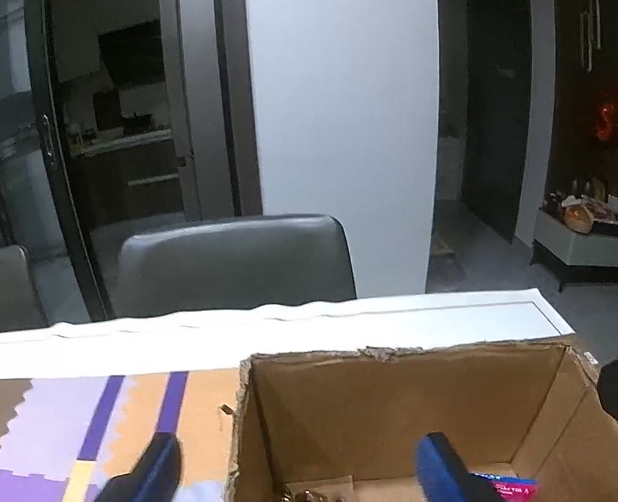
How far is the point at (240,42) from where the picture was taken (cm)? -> I'd estimate 106.2 centimetres.
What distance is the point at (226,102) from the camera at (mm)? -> 1162 millimetres or so.
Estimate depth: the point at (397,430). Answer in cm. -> Depth: 25.8 centimetres.
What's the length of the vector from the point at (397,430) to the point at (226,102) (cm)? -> Approximately 113.2 centimetres.
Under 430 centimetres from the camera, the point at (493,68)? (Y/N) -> Y
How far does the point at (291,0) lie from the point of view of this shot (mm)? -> It's 1016 millimetres away.
